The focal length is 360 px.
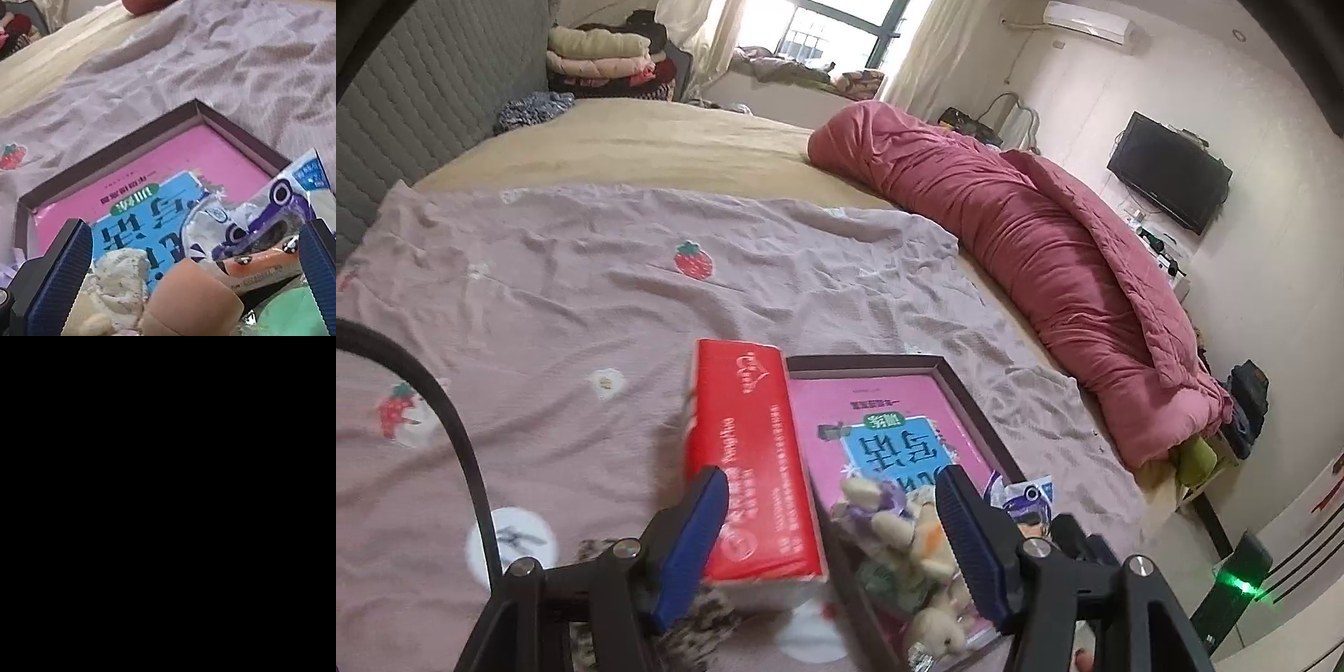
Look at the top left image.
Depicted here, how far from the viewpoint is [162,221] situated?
11.54 inches

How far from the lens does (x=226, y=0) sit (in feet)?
2.18

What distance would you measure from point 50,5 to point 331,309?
110.41 inches

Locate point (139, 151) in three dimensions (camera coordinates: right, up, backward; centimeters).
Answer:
(-3.0, 1.8, -37.9)

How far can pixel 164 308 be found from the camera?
0.473 ft

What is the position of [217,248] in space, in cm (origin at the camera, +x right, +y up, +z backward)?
(2.6, -4.4, -19.1)

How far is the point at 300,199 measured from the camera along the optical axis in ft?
0.59

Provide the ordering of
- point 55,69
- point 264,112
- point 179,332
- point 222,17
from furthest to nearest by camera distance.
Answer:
1. point 55,69
2. point 222,17
3. point 264,112
4. point 179,332

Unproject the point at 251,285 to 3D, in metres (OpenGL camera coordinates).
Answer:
(0.039, -0.057, -0.162)

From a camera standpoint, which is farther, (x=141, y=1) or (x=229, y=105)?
(x=141, y=1)

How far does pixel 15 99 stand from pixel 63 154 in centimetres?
52.5

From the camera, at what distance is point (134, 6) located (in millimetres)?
1090

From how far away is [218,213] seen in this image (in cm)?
20.6

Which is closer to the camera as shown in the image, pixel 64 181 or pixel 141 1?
pixel 64 181

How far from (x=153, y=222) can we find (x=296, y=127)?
0.499 ft

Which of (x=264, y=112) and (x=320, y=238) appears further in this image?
(x=264, y=112)

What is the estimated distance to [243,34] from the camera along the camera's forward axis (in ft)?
1.77

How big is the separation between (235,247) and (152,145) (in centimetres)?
20.9

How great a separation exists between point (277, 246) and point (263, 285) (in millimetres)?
20

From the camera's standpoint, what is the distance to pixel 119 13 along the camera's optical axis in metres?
1.33

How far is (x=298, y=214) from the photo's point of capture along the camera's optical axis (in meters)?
0.17

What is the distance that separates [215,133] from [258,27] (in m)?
0.28

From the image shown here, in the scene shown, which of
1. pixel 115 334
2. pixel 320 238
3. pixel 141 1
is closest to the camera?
pixel 320 238
